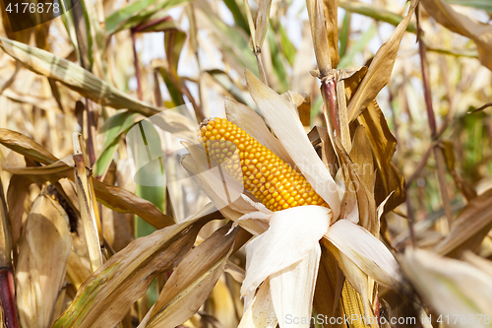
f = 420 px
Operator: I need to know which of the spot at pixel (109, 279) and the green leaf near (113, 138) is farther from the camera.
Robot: green leaf near (113, 138)
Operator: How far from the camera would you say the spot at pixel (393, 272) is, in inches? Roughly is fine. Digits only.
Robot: 13
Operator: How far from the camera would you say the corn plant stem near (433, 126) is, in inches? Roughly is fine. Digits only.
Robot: 27
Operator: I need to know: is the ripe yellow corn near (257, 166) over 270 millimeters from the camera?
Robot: Yes.
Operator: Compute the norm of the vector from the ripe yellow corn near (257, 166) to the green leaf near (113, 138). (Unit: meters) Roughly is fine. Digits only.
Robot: 0.27
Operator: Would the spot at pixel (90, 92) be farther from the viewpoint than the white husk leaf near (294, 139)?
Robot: Yes.
